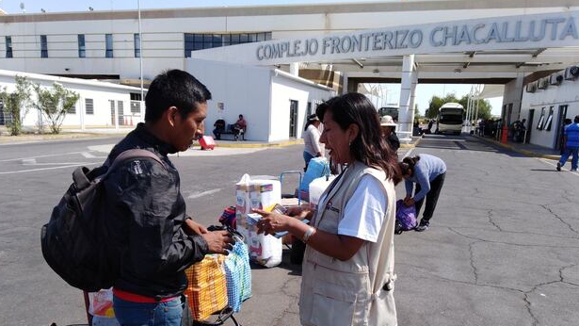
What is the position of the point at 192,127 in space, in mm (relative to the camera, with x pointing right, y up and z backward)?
(-445, 162, -1691)

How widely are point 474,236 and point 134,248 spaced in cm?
575

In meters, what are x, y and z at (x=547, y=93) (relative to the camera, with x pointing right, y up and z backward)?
(17.04, 4.57, -24.35)

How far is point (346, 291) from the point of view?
1766 mm

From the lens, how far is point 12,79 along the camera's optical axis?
2340cm

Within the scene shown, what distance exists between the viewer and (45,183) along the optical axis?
8837mm

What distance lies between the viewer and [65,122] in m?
28.7

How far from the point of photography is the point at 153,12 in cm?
4054

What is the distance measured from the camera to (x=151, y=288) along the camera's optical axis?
1.62 metres

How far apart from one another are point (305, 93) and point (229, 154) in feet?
39.7

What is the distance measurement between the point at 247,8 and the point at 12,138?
1012 inches

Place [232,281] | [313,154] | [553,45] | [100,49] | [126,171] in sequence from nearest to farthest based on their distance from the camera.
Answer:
[126,171] < [232,281] < [313,154] < [553,45] < [100,49]

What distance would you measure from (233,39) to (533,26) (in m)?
28.9

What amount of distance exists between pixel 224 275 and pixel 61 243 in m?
1.88

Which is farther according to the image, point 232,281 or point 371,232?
point 232,281

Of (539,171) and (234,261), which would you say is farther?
(539,171)

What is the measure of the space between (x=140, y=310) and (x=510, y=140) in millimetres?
34433

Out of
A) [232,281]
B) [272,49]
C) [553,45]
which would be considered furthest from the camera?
[272,49]

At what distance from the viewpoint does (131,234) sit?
4.68 ft

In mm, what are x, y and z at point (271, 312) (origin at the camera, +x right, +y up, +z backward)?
(-170, -1424, -3516)

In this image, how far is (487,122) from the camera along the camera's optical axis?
3977cm

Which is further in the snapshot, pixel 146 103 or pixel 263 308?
pixel 263 308

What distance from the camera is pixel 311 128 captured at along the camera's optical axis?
7235 millimetres
